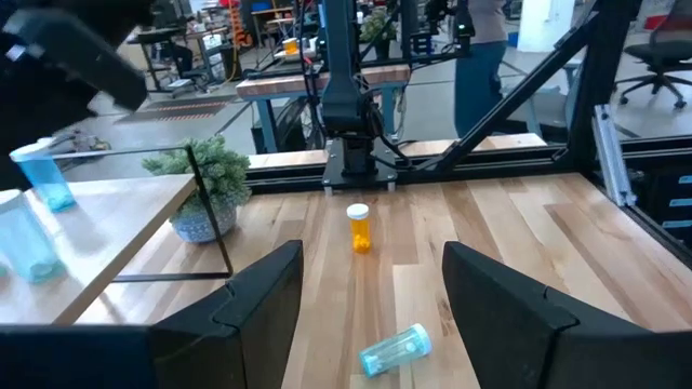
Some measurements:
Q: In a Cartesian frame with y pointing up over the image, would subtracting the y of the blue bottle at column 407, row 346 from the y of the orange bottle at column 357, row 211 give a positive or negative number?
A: positive
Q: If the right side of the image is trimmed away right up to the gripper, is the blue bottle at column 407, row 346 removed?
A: yes
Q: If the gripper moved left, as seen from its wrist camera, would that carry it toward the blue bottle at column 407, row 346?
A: no
